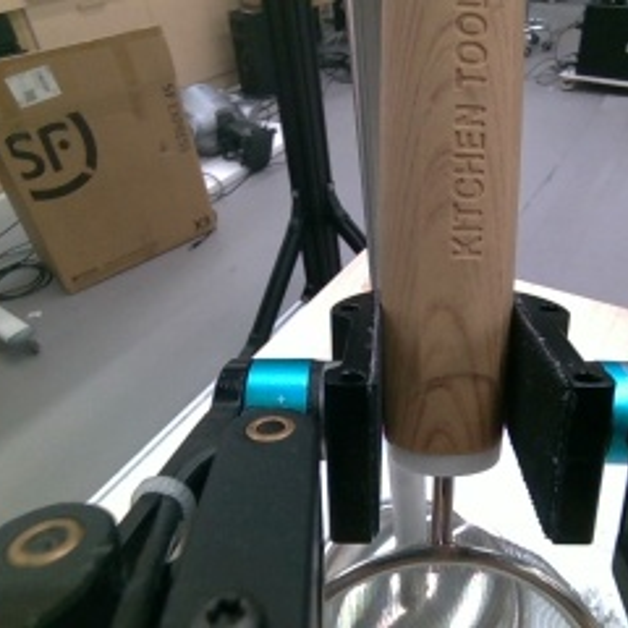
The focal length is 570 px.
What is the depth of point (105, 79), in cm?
148.7
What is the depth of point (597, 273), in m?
1.723
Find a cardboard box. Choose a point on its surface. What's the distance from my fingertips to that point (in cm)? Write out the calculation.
Where the fingertips would meet: pixel (438, 351), depth ≈ 11.4 cm
Cardboard box: pixel (87, 139), depth ≈ 151.4 cm
Forward = object depth - fingertip depth = 151.4 - 11.4 = 140.0 cm
Right of the fingertips ≈ -82.1 cm
Down from the fingertips ≈ -47.5 cm
Distance = sqrt(forward^2 + right^2 + down^2) = sqrt(140.0^2 + (-82.1)^2 + (-47.5)^2) = 169.1 cm
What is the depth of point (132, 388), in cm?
136.7
